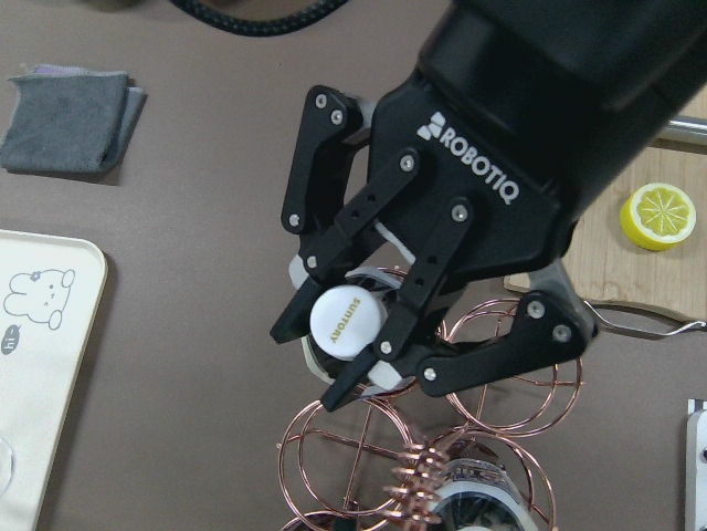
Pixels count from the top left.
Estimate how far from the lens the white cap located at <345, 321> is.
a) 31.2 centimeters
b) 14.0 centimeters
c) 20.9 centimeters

c) 20.9 centimeters

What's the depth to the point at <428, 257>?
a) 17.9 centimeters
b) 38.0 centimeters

a) 17.9 centimeters

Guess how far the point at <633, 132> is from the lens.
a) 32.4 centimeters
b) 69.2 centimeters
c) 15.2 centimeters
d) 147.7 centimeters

c) 15.2 centimeters

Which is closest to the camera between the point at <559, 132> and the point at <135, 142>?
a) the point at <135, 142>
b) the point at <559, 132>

b) the point at <559, 132>

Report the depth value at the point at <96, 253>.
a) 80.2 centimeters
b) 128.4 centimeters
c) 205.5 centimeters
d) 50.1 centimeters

d) 50.1 centimeters

